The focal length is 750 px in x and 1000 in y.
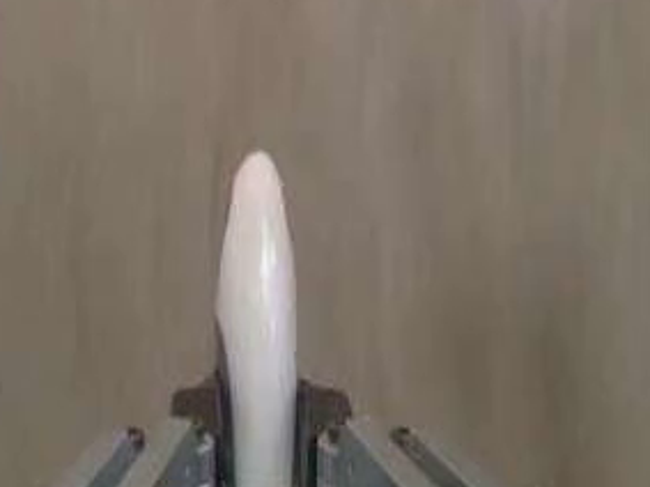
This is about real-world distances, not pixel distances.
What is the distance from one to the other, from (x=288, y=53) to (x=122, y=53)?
0.11 m

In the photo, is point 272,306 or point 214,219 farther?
point 214,219

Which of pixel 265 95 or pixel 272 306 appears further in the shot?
pixel 265 95

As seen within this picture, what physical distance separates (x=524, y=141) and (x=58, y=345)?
0.990 ft

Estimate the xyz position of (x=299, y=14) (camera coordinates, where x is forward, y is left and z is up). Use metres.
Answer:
(0.415, 0.017, 0.097)

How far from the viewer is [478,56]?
396 millimetres

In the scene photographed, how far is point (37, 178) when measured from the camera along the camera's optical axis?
463 mm

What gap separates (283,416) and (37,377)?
0.35 m

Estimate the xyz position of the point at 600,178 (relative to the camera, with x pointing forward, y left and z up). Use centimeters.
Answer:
(38.9, -13.5, 2.5)

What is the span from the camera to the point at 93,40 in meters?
0.45

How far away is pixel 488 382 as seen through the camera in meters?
0.41

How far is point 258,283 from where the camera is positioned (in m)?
0.18

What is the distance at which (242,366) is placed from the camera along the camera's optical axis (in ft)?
0.58

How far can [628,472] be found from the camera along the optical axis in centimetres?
40.0

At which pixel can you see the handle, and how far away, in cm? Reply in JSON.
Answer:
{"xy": [262, 292], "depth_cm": 18.3}

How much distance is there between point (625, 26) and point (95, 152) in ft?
1.00

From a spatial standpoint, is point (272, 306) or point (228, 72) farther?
point (228, 72)

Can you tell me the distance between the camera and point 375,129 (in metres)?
0.41
